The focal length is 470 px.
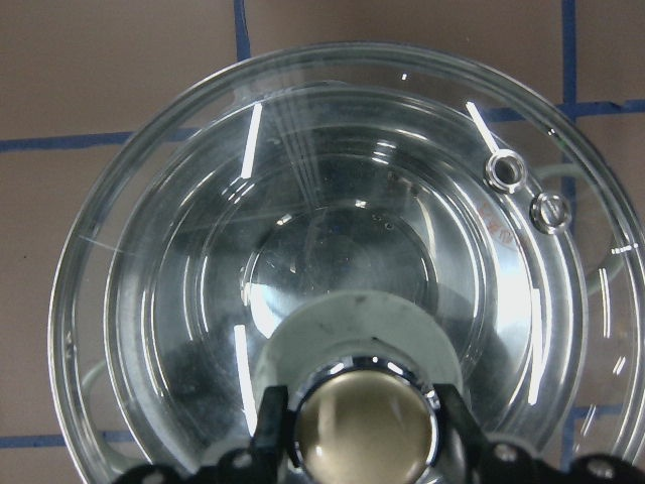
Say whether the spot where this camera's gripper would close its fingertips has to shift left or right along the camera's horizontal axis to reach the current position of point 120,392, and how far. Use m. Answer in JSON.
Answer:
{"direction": "left", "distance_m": 0.098}

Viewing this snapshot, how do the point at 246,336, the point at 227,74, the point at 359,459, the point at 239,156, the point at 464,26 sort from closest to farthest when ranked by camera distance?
the point at 359,459 < the point at 227,74 < the point at 239,156 < the point at 246,336 < the point at 464,26

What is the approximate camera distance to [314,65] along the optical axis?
18.1 centimetres

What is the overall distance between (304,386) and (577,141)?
0.457 feet

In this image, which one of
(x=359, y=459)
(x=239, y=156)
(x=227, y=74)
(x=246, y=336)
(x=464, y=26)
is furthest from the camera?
(x=464, y=26)

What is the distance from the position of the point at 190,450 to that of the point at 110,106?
0.260 m

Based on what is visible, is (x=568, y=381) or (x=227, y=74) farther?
(x=568, y=381)

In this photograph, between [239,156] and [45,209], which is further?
[45,209]

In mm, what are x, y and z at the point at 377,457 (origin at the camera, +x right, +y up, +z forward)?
(15, -60, 130)

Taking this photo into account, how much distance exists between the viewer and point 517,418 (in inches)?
8.77

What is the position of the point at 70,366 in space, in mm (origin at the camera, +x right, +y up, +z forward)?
(-99, -49, 182)

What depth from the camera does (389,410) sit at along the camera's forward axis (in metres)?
0.131

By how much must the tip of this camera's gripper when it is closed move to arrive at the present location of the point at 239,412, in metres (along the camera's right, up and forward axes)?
(-0.054, -0.027, 0.072)

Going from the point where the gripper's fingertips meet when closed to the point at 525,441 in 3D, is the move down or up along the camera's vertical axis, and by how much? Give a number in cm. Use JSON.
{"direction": "down", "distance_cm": 3.5}

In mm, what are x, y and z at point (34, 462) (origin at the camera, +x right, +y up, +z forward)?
(-237, -180, 380)

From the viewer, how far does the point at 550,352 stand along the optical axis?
21.3 cm

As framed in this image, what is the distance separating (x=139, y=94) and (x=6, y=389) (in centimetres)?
25.9

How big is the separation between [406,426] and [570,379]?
0.383 feet

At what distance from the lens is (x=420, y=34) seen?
1.126 ft

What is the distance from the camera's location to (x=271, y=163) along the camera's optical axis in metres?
0.213

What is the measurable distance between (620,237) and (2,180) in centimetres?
40.7

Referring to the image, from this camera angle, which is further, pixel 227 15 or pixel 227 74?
pixel 227 15

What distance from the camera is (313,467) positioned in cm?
13.0

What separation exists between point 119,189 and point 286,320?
0.284 feet

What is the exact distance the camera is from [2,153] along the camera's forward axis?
357mm

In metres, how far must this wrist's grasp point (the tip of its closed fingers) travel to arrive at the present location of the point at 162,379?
0.103

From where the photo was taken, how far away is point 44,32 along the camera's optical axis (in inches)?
13.69
